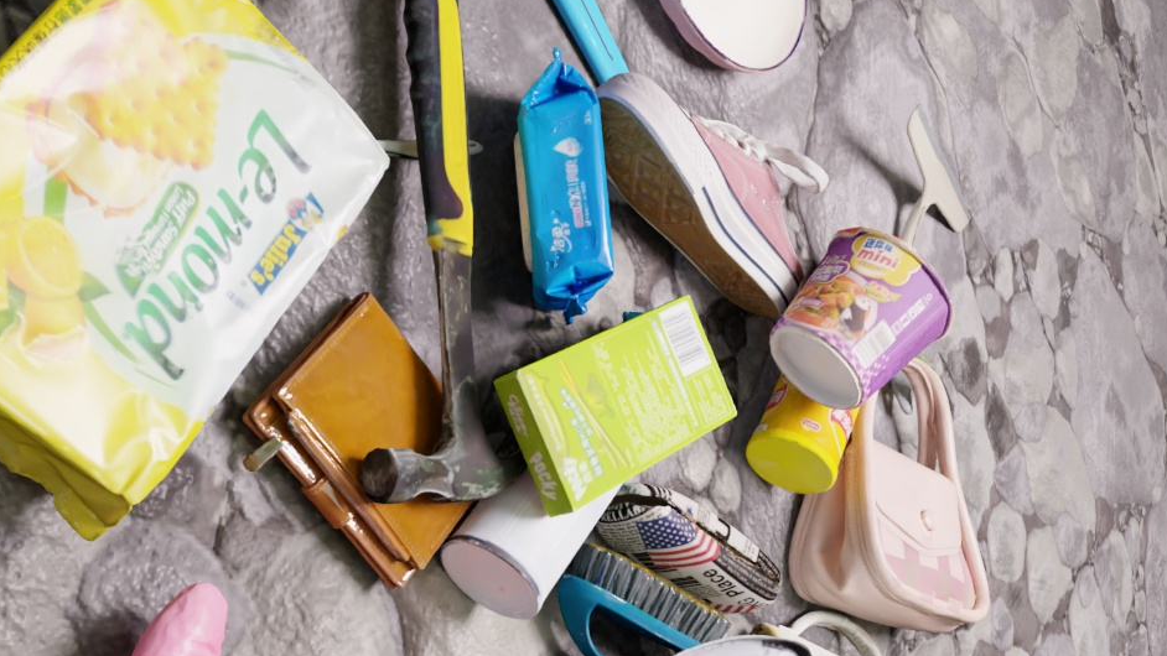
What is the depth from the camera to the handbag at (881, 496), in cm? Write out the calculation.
Edges: (914, 359), (912, 630)
True span parallel to the image plane ~ 23.0 cm
Span in the image = sqrt((914 - 912)**2 + (630 - 359)**2) = 271 px
Focal length ~ 1140 px
Distance from the camera = focal length * true span / span in the image = 1140 * 23.0 / 271 = 96.8 cm
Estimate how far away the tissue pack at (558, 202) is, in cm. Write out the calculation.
Edges: (555, 48), (579, 315)
True span parallel to the image plane ~ 16.5 cm
Span in the image = sqrt((579 - 555)**2 + (315 - 48)**2) = 268 px
Distance from the camera = focal length * true span / span in the image = 1140 * 16.5 / 268 = 70.2 cm
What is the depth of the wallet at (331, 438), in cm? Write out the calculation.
Edges: (291, 363), (459, 523)
True span parallel to the image plane ~ 12.6 cm
Span in the image = sqrt((459 - 291)**2 + (523 - 363)**2) = 232 px
Distance from the camera = focal length * true span / span in the image = 1140 * 12.6 / 232 = 61.9 cm
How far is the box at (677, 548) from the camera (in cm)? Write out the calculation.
Edges: (611, 501), (777, 597)
True span parallel to the image plane ~ 13.2 cm
Span in the image = sqrt((777 - 611)**2 + (597 - 501)**2) = 192 px
Distance from the camera = focal length * true span / span in the image = 1140 * 13.2 / 192 = 78.4 cm
